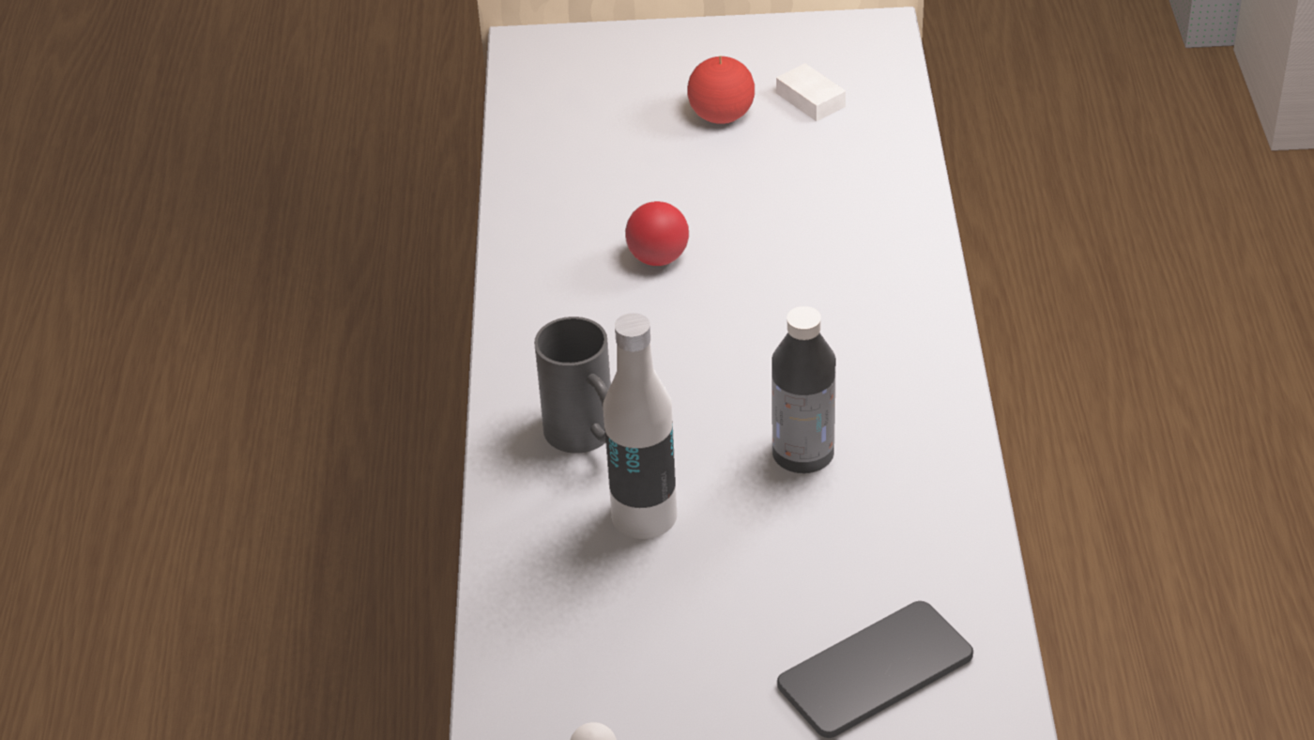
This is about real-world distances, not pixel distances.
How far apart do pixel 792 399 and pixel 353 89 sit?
2.00m

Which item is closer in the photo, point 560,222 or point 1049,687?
point 560,222

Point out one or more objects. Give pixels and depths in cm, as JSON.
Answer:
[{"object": "mug", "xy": [572, 382], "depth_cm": 205.1}, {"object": "bottle", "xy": [803, 395], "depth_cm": 201.4}]

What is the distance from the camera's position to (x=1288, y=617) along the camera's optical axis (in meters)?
2.90

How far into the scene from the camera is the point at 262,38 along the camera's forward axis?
3.97m

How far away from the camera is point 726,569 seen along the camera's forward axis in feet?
6.55

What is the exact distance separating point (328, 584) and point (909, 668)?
1.29 metres

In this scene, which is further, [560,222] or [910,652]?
[560,222]

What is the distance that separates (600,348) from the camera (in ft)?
6.86

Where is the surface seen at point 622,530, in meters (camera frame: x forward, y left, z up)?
(2.030, 0.031, -0.144)

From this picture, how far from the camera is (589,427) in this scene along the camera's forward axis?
6.868ft

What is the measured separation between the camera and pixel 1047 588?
116.13 inches

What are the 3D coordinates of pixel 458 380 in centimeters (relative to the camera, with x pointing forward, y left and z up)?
(329.3, 29.1, -1.6)

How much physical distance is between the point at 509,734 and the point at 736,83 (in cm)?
86.4

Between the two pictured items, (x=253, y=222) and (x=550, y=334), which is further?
(x=253, y=222)

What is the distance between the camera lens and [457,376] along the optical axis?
129.95 inches

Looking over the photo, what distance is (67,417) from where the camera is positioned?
128.70 inches

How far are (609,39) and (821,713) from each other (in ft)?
3.36
